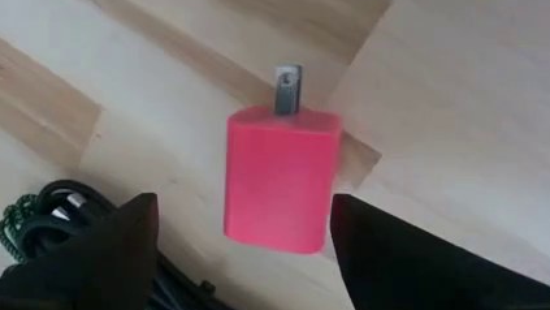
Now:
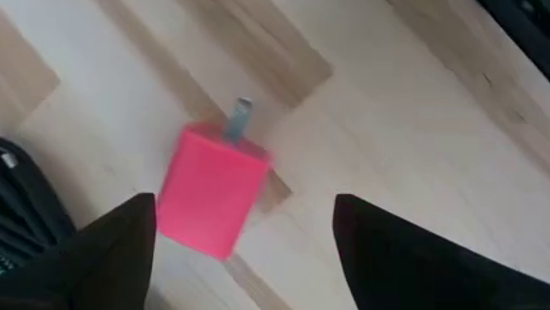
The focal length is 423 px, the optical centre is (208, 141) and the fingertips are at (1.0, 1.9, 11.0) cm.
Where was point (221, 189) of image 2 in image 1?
[287, 176]
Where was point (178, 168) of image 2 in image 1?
[234, 164]
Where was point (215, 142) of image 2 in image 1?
[266, 125]
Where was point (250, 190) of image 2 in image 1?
[323, 168]
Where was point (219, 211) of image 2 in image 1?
[292, 200]
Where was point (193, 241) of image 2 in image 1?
[272, 241]
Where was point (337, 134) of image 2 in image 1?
[416, 73]
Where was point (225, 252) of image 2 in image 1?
[314, 244]
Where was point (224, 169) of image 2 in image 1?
[285, 152]
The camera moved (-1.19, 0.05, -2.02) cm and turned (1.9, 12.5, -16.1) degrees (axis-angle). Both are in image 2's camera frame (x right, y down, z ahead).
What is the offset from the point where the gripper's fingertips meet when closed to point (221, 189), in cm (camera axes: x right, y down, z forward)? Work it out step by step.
In image 1: (287, 176)
Lens distortion: small
Corrected for the turn = (287, 176) rotated by (-1.9, -12.5, 16.1) degrees = (181, 197)
Shift in x = 181 - 221 = -40 px
Pixels from centre = 181 - 208 = -27 px
Depth = (focal length * move right - pixels from centre * move ahead) / shift = (423 * (-1.19) - (-27) * (-2.02)) / (-40) = (-503.37 - 54.54) / (-40) = -557.91 / (-40) = 13.9 cm
Right of the camera = (x - centre x) * depth / focal length = (221 - 208) * 13.9 / 423 = 0.4 cm
Down from the camera = (y - centre y) * depth / focal length = (189 - 141) * 13.9 / 423 = 1.6 cm
From the fingertips = (right, down, depth) - fingertips = (0.4, 1.6, 13.9) - (1.0, 1.9, 11.0) = (-0.6, -0.3, 2.9) cm
Would the fingertips close on that exact spot? no
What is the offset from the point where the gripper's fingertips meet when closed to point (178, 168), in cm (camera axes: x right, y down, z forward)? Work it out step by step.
In image 1: (234, 164)
Lens distortion: small
Corrected for the turn = (234, 164) rotated by (-1.9, -12.5, 16.1) degrees = (133, 172)
Shift in x = 133 - 178 = -45 px
Pixels from centre = 133 - 208 = -75 px
Depth = (focal length * move right - pixels from centre * move ahead) / shift = (423 * (-1.19) - (-75) * (-2.02)) / (-45) = (-503.37 - 151.5) / (-45) = -654.87 / (-45) = 14.6 cm
Right of the camera = (x - centre x) * depth / focal length = (178 - 208) * 14.6 / 423 = -1.0 cm
Down from the camera = (y - centre y) * depth / focal length = (168 - 141) * 14.6 / 423 = 0.9 cm
From the fingertips = (right, down, depth) - fingertips = (-1.0, 0.9, 14.6) - (1.0, 1.9, 11.0) = (-2.0, -1.0, 3.6) cm
Would the fingertips close on that exact spot? no
